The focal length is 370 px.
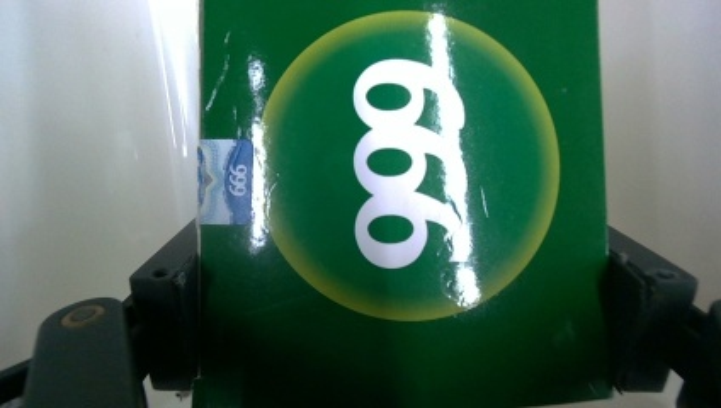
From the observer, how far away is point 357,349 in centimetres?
5.9

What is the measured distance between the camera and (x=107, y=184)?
0.173 meters

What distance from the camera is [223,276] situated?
0.194ft

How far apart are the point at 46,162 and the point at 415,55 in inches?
7.39

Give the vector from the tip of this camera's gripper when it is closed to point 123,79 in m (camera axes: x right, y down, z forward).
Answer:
(-0.118, -0.064, 0.057)

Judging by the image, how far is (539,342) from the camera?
6.1 centimetres

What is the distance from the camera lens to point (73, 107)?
168mm

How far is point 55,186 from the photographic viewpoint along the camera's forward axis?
17.0 centimetres

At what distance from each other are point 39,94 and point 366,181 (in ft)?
0.608

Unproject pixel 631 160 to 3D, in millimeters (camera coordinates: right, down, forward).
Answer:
(163, -26, 219)

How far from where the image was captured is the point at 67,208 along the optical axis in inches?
6.74

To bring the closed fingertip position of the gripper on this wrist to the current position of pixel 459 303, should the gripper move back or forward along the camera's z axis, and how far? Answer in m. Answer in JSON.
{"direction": "back", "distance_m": 0.053}

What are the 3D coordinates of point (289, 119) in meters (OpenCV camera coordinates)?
(-0.011, -0.013, 0.058)

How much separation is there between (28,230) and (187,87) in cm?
9.9

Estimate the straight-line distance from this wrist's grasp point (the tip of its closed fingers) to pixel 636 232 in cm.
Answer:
19.7

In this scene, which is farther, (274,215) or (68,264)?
(68,264)

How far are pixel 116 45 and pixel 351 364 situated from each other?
18.3 cm

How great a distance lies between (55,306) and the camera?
0.574ft

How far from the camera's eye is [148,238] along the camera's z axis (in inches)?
7.05

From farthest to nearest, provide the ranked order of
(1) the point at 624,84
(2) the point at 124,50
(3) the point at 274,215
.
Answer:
(1) the point at 624,84, (2) the point at 124,50, (3) the point at 274,215

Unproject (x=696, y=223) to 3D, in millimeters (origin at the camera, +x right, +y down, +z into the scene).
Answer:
(213, 13, 232)

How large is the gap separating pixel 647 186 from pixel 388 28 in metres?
0.238

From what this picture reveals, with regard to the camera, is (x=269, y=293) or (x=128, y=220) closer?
(x=269, y=293)

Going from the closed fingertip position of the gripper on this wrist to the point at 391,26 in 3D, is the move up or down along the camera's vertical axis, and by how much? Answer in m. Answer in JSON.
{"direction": "up", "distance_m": 0.035}

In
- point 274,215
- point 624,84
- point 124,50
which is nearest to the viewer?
point 274,215

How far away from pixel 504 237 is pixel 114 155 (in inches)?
7.12
